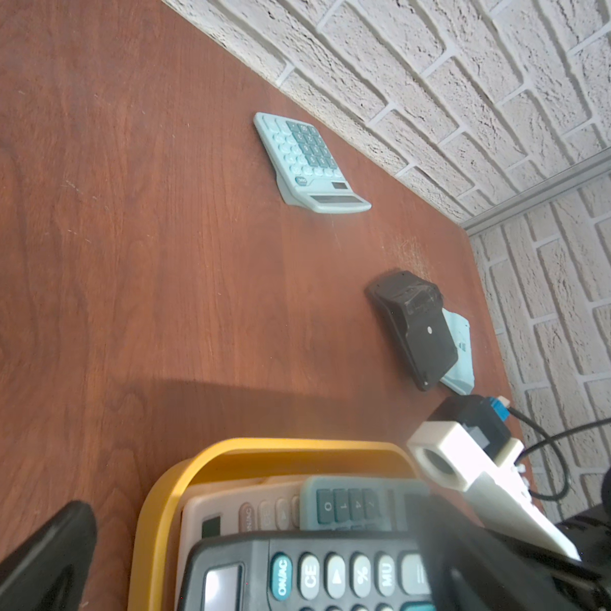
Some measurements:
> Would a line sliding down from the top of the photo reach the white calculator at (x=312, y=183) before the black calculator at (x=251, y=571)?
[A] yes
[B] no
A
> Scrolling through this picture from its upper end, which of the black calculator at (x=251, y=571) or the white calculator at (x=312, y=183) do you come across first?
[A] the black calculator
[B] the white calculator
B
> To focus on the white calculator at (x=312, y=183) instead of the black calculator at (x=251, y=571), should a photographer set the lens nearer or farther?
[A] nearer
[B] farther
B
